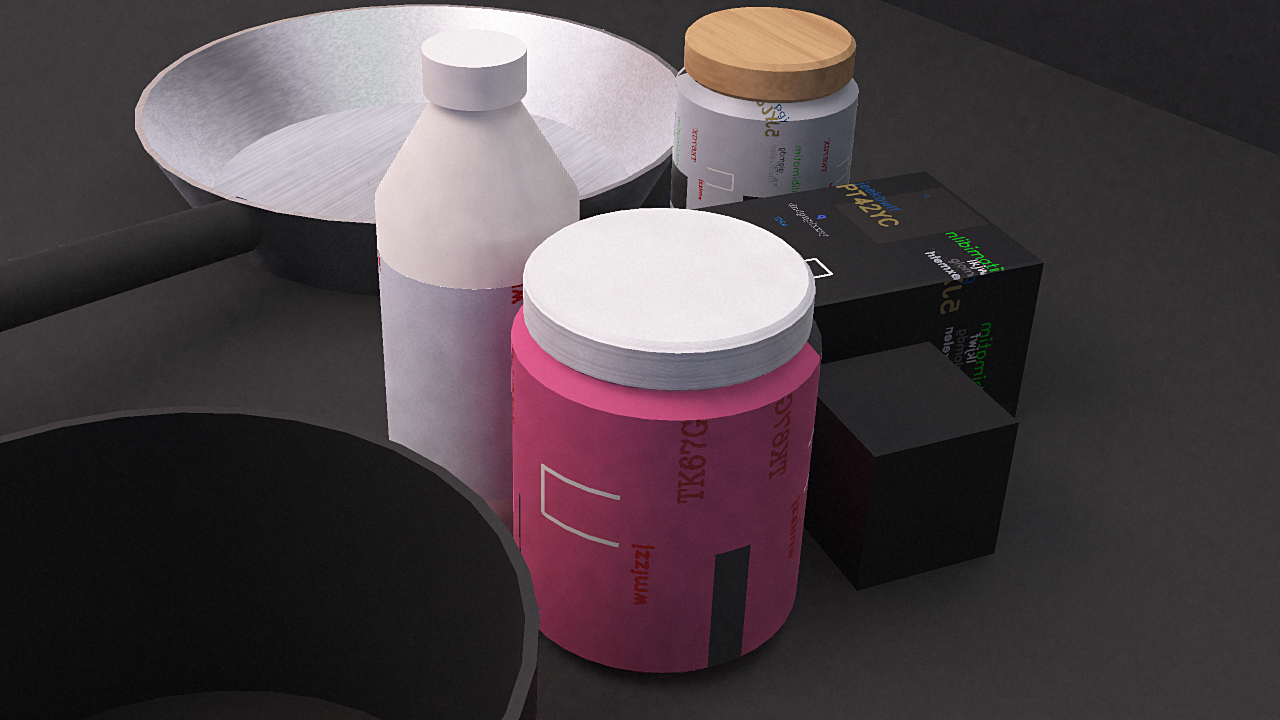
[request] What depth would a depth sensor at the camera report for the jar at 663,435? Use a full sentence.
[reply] The range from the camera to the jar at 663,435 is 41.2 cm.
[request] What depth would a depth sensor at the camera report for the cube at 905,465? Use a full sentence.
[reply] The range from the camera to the cube at 905,465 is 47.8 cm.
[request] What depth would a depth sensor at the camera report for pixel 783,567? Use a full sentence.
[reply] The range from the camera to pixel 783,567 is 45.9 cm.
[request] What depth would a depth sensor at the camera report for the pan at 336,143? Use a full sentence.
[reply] The range from the camera to the pan at 336,143 is 75.6 cm.
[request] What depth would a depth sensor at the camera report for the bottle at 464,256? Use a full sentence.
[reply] The range from the camera to the bottle at 464,256 is 46.0 cm.
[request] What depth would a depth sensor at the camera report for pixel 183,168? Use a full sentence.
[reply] The range from the camera to pixel 183,168 is 68.8 cm.
